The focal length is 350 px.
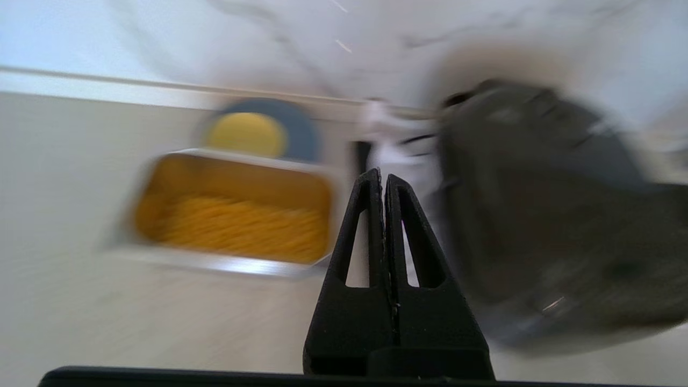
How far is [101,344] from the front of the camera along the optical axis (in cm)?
39.6

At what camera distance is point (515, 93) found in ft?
1.535

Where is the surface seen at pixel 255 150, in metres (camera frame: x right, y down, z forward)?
(-0.150, -0.080, 0.585)

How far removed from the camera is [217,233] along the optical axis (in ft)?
1.653

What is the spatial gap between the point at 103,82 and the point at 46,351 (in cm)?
42.7

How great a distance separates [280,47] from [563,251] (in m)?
0.503

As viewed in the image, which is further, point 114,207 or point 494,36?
point 494,36

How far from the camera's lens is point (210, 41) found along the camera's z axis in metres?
0.555

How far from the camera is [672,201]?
40.6cm

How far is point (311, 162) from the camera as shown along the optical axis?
605 millimetres

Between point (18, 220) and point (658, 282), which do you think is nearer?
point (658, 282)

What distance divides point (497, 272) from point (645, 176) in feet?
0.768

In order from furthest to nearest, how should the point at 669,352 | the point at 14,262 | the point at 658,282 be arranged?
the point at 669,352
the point at 14,262
the point at 658,282

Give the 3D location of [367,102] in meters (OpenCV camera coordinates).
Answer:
(0.044, -0.190, 0.688)

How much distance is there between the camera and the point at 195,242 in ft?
1.609

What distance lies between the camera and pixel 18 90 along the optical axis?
1.879 ft

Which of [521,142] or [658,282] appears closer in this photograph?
[658,282]

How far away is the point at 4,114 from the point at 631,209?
89.4cm

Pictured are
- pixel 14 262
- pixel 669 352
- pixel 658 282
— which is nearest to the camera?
pixel 658 282

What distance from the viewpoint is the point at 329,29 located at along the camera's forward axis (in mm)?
562

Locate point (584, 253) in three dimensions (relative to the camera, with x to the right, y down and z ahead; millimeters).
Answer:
(248, 58, 358)

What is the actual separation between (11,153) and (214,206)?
30.7cm

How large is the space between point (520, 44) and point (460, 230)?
1.295 ft
